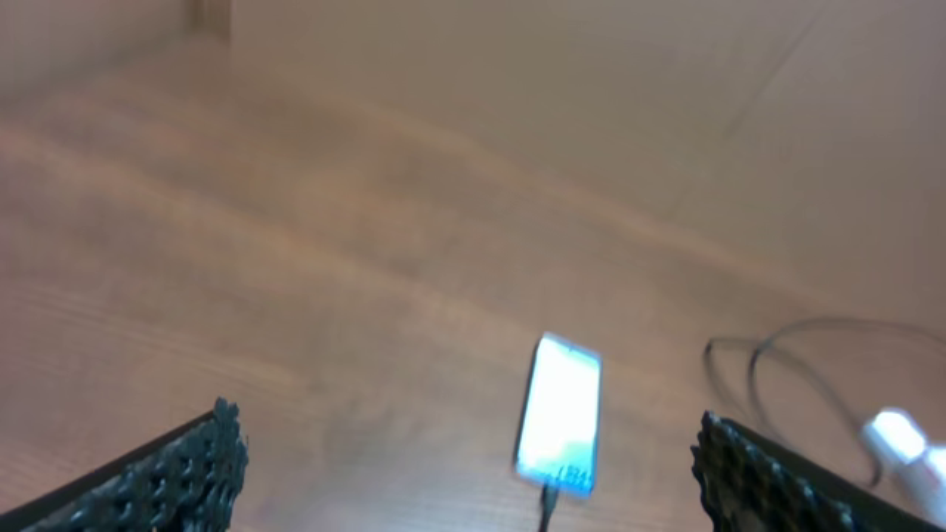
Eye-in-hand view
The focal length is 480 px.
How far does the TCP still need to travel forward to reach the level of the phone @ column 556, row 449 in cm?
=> 25.4 centimetres
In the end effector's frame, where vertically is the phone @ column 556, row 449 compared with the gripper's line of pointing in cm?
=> 27.6 centimetres down
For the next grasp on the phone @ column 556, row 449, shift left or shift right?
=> right
